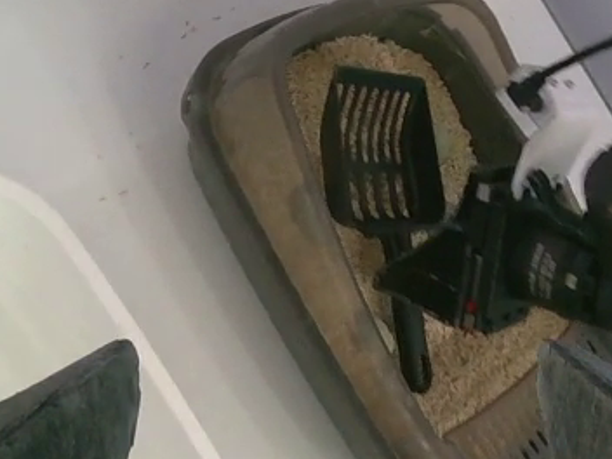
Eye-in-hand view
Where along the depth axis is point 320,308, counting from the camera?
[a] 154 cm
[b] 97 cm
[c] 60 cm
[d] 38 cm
d
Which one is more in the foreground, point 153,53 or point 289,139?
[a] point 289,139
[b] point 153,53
a
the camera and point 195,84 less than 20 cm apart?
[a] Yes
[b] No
b
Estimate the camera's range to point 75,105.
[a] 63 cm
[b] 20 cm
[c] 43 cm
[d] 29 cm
c
